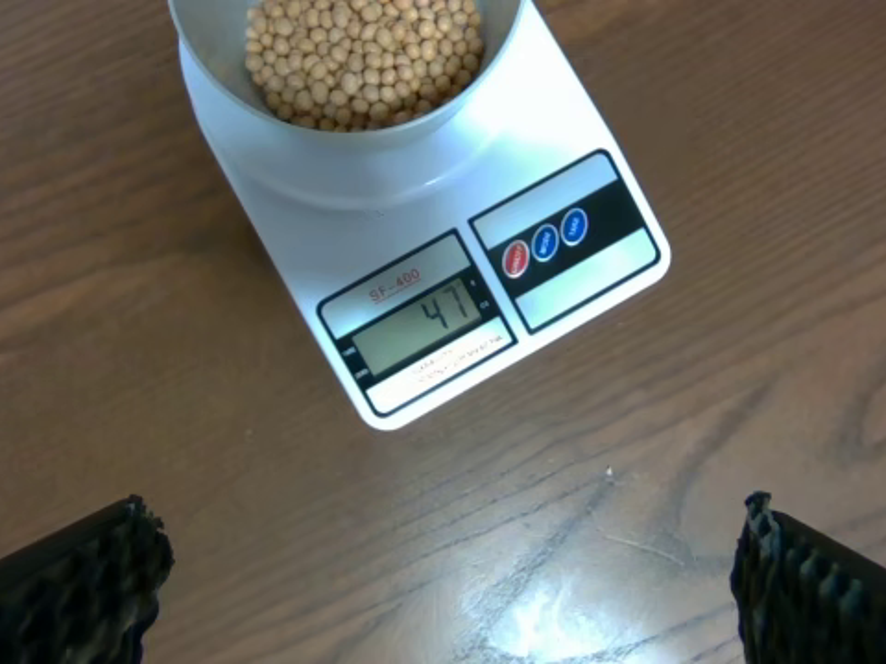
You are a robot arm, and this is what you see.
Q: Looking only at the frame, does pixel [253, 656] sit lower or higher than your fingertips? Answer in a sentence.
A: In the frame, pixel [253, 656] appears lower than the fingertips.
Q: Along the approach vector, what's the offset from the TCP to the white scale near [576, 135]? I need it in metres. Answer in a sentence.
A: The fingertips would come level with the white scale near [576, 135] after a forward move of 0.195 m.
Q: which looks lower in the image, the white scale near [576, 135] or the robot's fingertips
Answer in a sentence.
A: In the image, the robot's fingertips appear lower than the white scale near [576, 135].
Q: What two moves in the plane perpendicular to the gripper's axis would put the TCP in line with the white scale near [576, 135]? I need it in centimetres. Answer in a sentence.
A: The in-plane displacement from the gripper axis to the white scale near [576, 135] amounts to 5.2 cm to the right and 3.6 cm up.
